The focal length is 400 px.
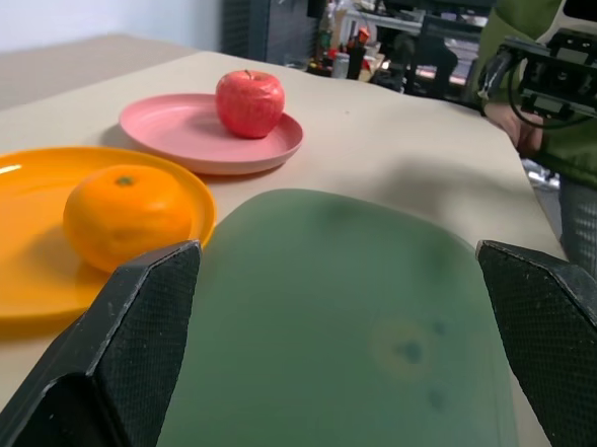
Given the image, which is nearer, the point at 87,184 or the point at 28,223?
the point at 87,184

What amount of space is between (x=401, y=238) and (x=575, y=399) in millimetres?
267

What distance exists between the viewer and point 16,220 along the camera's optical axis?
284mm

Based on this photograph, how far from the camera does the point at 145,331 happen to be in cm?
7.0

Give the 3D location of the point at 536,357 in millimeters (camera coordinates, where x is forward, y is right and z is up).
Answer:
(76, 46, -26)

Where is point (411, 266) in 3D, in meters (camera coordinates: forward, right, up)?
(0.300, 0.085, -0.032)

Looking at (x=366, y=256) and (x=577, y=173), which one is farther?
(x=577, y=173)

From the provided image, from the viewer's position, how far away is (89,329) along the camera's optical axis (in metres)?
0.062

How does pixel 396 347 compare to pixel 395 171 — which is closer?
pixel 396 347

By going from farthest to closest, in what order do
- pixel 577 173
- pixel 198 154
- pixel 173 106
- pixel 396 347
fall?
1. pixel 577 173
2. pixel 173 106
3. pixel 198 154
4. pixel 396 347

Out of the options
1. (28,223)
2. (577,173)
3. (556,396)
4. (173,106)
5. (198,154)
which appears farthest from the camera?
(577,173)

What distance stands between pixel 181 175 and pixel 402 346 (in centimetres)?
21.8

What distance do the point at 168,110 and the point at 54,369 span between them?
18.77 inches

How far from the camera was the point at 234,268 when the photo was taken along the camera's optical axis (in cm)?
27.0

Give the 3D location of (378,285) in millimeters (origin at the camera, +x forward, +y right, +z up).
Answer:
(278, 56, -43)

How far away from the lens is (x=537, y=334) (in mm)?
76

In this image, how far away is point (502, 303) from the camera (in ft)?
0.292

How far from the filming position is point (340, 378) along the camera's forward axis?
212 millimetres

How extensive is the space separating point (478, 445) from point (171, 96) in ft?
1.560

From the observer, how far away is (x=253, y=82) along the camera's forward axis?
1.422 ft

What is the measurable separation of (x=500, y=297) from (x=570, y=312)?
0.074 feet

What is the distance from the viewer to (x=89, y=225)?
0.225 m

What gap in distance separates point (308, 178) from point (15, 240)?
24.8 cm
